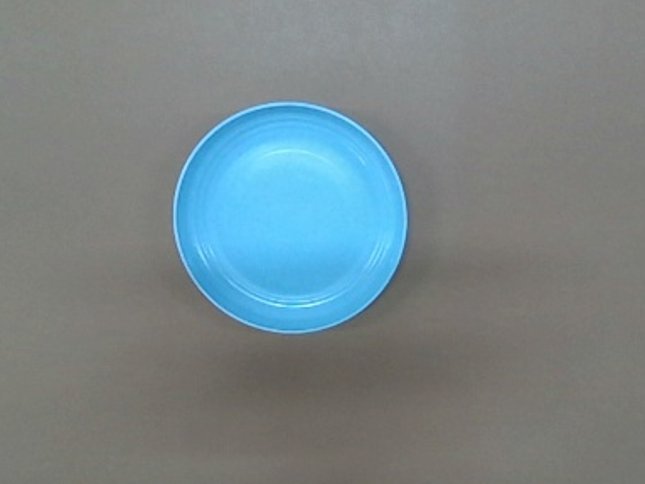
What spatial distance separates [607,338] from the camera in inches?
23.09

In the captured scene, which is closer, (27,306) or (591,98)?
(591,98)

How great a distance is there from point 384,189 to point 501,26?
164 mm

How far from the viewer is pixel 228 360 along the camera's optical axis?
1.964ft

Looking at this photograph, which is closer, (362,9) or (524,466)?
(362,9)

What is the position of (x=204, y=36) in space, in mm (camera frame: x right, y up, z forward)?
(-97, 169, 545)

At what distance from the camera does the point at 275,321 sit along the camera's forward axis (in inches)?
22.39

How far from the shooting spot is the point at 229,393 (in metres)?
0.606

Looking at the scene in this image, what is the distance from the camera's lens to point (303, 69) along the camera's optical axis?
1.797 feet

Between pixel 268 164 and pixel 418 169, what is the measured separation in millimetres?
128

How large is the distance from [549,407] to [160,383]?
1.193 feet

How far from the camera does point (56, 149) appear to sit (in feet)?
1.857

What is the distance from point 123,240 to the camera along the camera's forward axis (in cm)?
58.0

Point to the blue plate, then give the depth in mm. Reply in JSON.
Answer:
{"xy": [288, 215], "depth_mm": 564}

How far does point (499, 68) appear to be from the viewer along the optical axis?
0.543 m

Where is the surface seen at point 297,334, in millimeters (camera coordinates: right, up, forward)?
(-23, -84, 592)

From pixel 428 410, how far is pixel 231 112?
0.323 m
